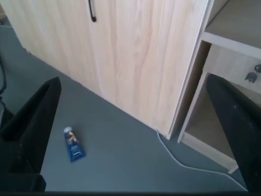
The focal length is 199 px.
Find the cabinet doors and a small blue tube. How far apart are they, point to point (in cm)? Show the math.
Cabinet doors: pixel (120, 45), depth ≈ 79.2 cm
Small blue tube: pixel (74, 146), depth ≈ 105.6 cm
Difference across the image ≈ 52.8 cm
Depth difference = 105.6 - 79.2 = 26.4 cm
Total distance = √(difference across the image² + depth difference²) = √(52.8² + 26.4²) = 59.0 cm
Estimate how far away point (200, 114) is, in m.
1.045
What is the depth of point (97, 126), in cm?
115.1
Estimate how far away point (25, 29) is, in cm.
122.3
